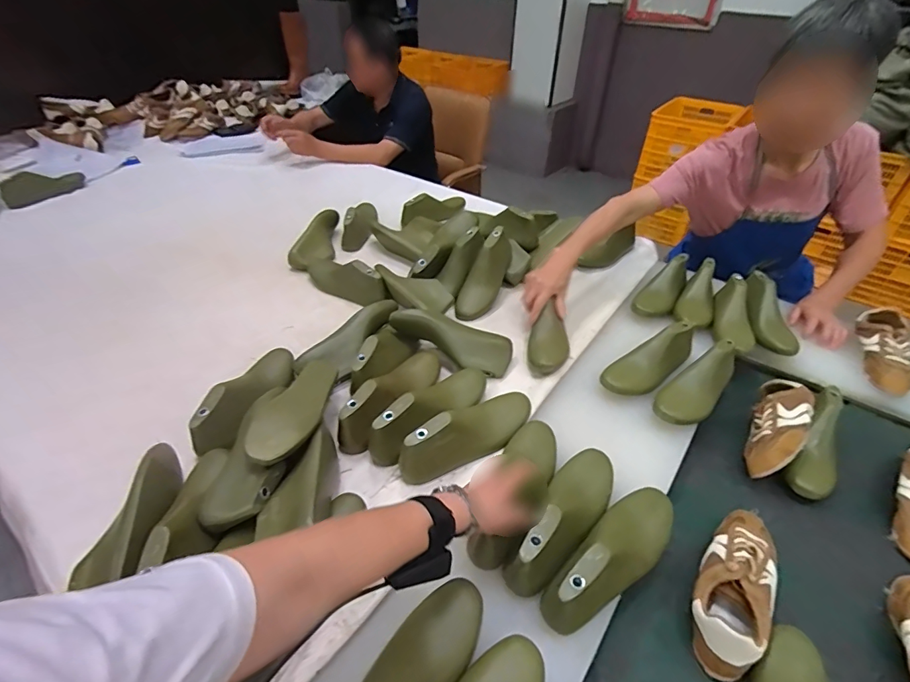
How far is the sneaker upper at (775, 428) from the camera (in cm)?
77.6
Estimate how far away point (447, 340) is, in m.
0.819
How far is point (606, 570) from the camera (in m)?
0.528
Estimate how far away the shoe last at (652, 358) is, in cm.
84.6
